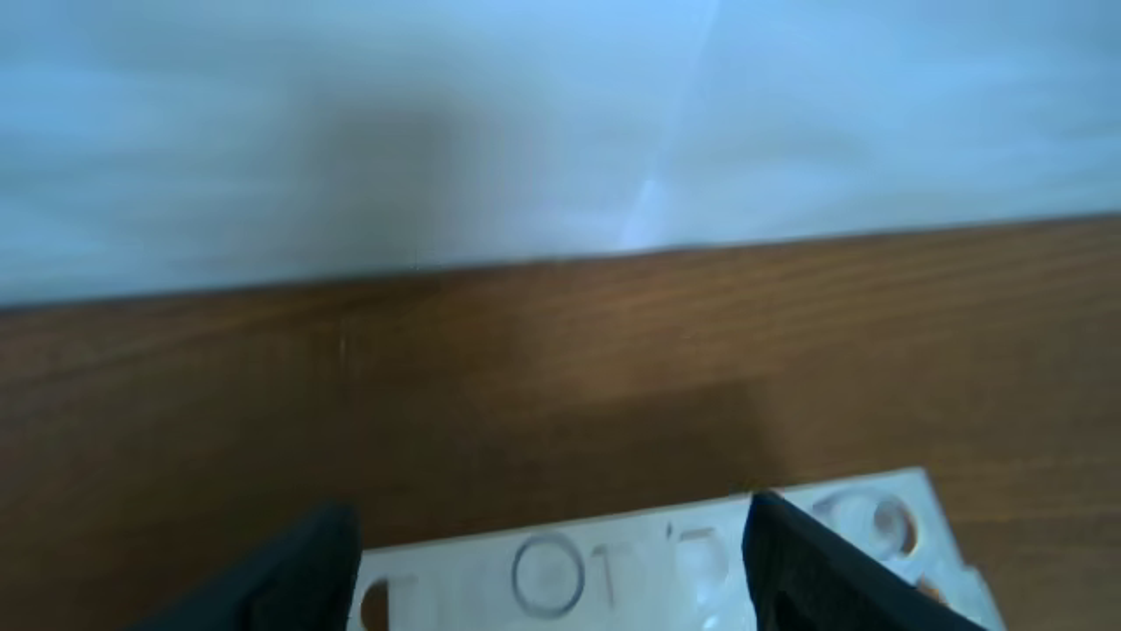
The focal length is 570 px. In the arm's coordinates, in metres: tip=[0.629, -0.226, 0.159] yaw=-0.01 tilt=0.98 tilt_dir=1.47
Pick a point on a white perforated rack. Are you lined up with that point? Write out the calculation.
White perforated rack: at (633, 570)
Spot straight below the gripper: (527, 566)
Error right in the picture ≈ 0.029 m
Error up in the picture ≈ 0.000 m
Picture right, in the arm's axes = (cos(yaw), sin(yaw)) = (cos(-0.01), sin(-0.01)) = (1.000, -0.010)
Picture up, in the arm's axes = (-sin(yaw), cos(yaw)) = (0.010, 1.000)
Move = error right * picture right + error up * picture up = 0.029 * (1.000, -0.010) + 0.000 * (0.010, 1.000) = (0.029, 0.000) m
Target = tip + move = (0.629, -0.226) + (0.029, 0.000) = (0.658, -0.226) m
Length of the move = sqrt(0.029^2 + 0.000^2) = 0.029 m
Lined up (within 0.02 m)? 0.029 >= 0.02, so no
